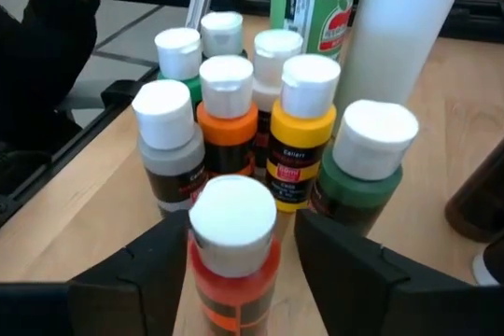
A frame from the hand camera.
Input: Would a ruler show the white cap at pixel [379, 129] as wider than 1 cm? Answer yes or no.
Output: Yes
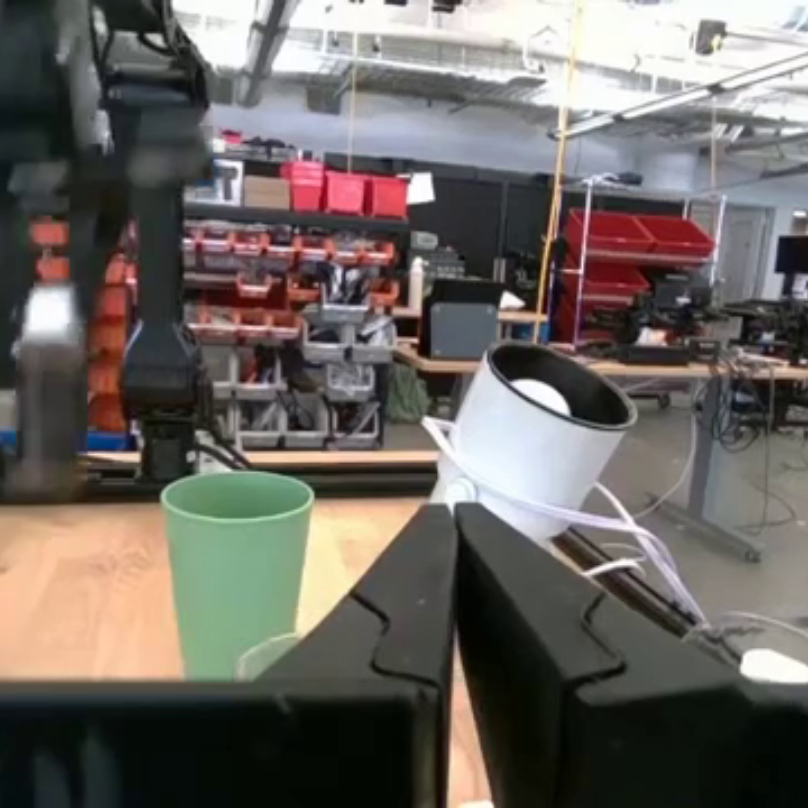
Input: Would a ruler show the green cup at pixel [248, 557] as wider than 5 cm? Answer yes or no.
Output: Yes
